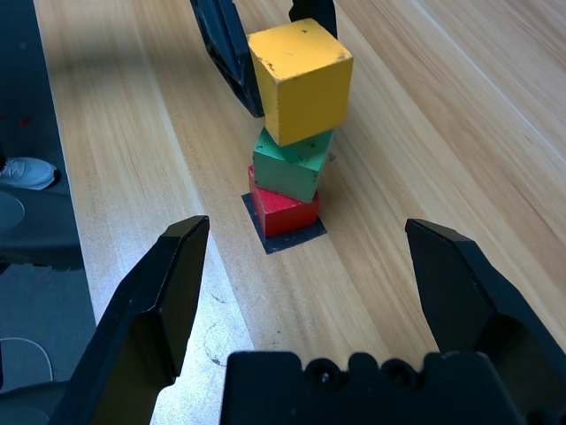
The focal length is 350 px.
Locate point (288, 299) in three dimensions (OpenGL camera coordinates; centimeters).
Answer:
(0.8, -6.1, -24.4)

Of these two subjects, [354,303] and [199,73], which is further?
[199,73]

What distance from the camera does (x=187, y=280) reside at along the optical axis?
0.327 ft

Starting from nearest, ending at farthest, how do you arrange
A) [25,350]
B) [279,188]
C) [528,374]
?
1. [528,374]
2. [279,188]
3. [25,350]

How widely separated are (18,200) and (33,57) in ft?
4.422

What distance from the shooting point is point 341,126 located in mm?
317

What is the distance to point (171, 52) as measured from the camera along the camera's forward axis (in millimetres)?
354

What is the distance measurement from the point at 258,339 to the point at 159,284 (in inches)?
6.40

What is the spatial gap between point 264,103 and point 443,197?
0.181m

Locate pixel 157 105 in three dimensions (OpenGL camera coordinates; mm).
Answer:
(-111, 98, -321)

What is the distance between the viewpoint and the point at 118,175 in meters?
0.284

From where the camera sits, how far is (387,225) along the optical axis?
272mm

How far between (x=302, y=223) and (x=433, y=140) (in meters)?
0.149

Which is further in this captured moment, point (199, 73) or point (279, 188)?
point (199, 73)

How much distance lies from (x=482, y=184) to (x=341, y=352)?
0.597 ft

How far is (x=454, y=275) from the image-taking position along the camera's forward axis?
0.313 ft

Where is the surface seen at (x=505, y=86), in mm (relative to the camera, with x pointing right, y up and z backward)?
(224, 123, -338)

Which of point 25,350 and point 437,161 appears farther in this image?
point 25,350

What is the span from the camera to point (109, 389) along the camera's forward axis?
0.208ft

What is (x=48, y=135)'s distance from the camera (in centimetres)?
121.4

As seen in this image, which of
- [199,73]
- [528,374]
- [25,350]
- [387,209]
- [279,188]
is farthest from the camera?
[25,350]

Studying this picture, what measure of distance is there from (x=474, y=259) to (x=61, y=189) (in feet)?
4.234

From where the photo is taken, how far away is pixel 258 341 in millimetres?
231
